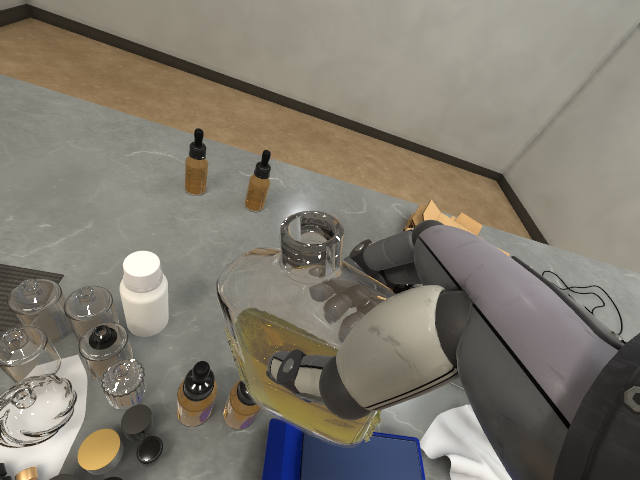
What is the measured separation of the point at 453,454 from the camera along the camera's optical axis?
35.2 cm

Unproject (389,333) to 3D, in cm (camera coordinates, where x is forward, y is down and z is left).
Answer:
(7.9, 2.4, -1.8)

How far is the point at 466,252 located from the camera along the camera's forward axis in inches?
3.45

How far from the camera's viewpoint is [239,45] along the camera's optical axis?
226.4 cm

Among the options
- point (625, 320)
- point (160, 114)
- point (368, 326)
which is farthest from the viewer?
point (160, 114)

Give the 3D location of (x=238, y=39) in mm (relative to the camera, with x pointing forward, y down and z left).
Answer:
(2237, -1440, 585)

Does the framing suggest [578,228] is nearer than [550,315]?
No

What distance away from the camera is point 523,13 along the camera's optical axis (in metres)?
2.070

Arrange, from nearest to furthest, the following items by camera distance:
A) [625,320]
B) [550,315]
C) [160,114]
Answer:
[550,315], [625,320], [160,114]

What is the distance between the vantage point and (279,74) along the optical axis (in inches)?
94.27

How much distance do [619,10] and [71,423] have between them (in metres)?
3.263

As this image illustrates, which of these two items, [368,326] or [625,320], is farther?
[625,320]

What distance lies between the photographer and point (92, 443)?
255mm

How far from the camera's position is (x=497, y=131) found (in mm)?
2655

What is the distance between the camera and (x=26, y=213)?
39.8cm

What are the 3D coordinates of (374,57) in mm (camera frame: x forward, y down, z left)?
(2288, -1340, -400)

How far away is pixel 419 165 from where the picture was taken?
2660 mm

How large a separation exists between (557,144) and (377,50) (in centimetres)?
159.3

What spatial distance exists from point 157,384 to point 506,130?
3.103 metres

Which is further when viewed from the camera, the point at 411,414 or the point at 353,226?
the point at 353,226

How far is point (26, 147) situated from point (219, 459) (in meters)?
0.518

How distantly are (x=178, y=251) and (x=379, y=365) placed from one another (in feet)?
1.359

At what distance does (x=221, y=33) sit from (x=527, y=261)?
7.985 feet
